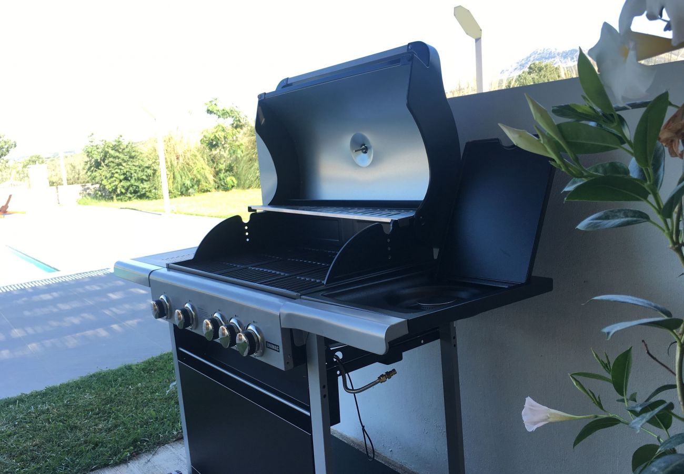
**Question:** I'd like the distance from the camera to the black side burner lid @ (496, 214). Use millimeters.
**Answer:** 2208 mm

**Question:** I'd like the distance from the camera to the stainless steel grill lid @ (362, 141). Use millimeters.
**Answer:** 2525 mm

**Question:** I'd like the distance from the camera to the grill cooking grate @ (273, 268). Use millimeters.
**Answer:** 2458 mm

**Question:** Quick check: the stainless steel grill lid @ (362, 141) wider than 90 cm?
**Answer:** nope

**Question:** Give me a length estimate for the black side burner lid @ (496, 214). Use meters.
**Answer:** 0.362 m

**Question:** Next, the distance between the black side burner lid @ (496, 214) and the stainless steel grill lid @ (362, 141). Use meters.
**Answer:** 0.523 m

